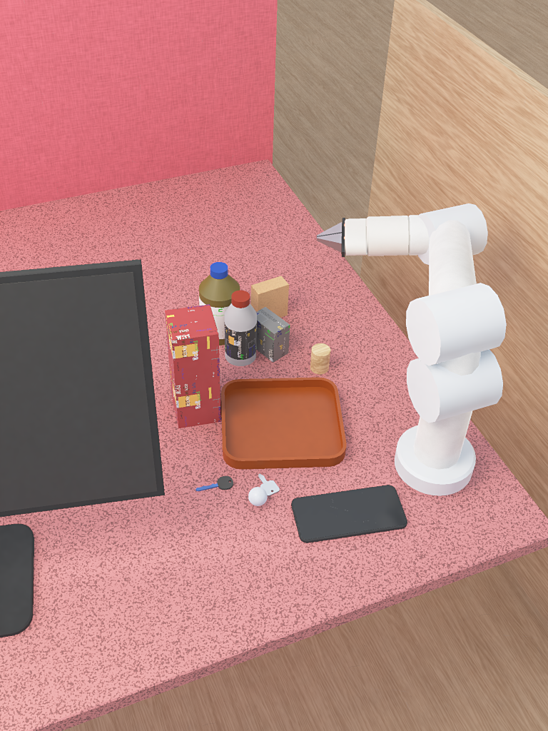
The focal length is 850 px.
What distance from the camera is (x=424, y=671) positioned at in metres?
1.79

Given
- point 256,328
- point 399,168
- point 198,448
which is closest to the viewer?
point 198,448

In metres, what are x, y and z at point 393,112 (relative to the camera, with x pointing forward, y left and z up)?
(1.938, -0.273, 0.578)

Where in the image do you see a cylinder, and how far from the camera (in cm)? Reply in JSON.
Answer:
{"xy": [320, 358], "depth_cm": 140.9}

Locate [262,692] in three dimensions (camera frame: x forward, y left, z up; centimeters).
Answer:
(174.7, 2.4, -67.3)

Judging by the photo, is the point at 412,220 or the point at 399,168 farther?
the point at 399,168

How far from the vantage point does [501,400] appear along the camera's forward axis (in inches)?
71.71

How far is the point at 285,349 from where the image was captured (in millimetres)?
1456

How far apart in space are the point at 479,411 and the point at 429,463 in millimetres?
713

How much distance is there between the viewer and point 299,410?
1369 mm

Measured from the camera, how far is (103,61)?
1.63 m

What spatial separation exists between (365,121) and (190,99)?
188.4 centimetres

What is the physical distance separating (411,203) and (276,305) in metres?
0.62

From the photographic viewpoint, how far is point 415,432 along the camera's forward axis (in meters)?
1.30

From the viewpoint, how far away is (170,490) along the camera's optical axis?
1251mm

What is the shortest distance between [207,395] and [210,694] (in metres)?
0.77

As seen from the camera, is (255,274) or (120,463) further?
(255,274)

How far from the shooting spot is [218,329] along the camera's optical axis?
4.769 ft
